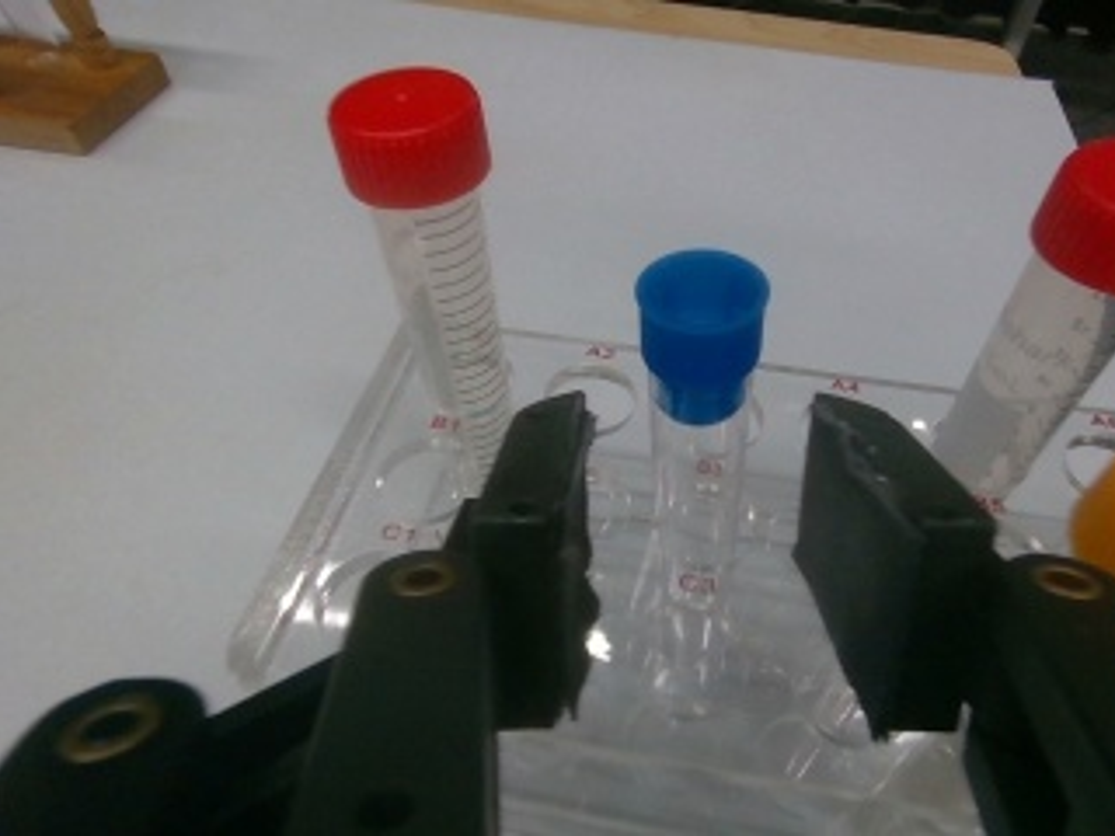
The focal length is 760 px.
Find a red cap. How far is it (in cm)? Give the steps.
Pixel: (405, 120)
Edges: (340, 155), (482, 120)
Apparent size = sqrt((482 - 340)^2 + (155 - 120)^2) = 146 px
Actual size: about 1.9 cm
Distance from the camera = focal length * actual size / apparent size = 760 * 1.9 / 146 = 9.9 cm
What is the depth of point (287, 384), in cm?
24.0
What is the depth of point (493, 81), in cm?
37.5
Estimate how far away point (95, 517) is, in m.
0.205
